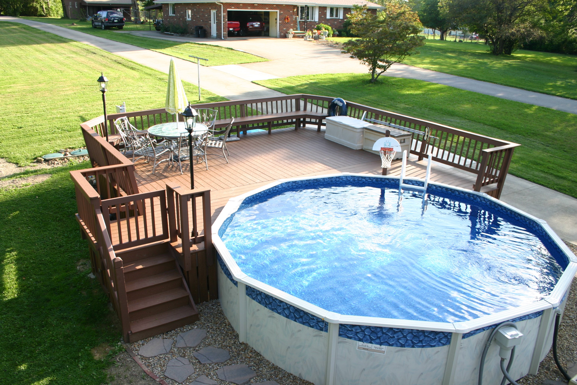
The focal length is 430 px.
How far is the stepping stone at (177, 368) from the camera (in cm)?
460.5
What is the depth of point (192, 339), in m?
5.109
